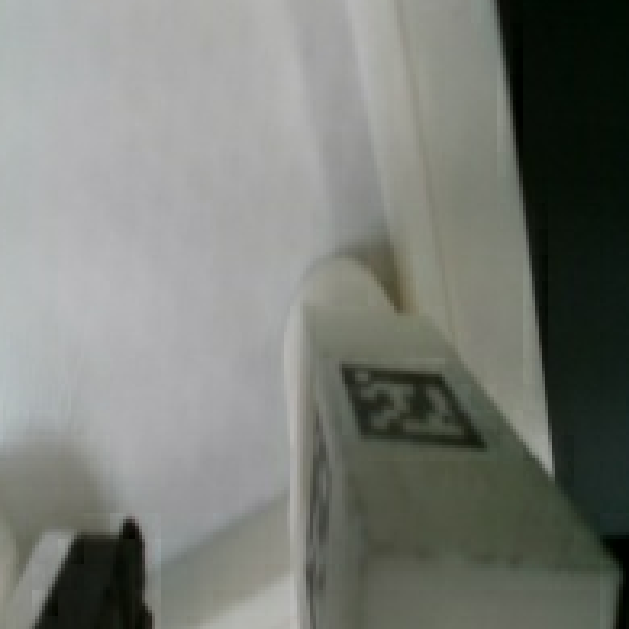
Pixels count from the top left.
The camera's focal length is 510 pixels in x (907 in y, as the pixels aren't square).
How far away does the point at (x=511, y=569) sit from the point where this was shot?
Answer: 63mm
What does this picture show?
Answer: A blurry close-up shows a pale, block-shaped part with black-and-white square markers against a plain whitish surface with a raised pale edge, with a dark area on the right.
I want to know how far the point at (x=414, y=546) is from the camera.
Answer: 62mm
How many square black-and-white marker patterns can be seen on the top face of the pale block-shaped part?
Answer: One
Estimate the camera's range to the point at (x=195, y=437).
Answer: 146mm
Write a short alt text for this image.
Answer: Pale block-shaped part with printed markers beside a raised edge on a whitish surface.
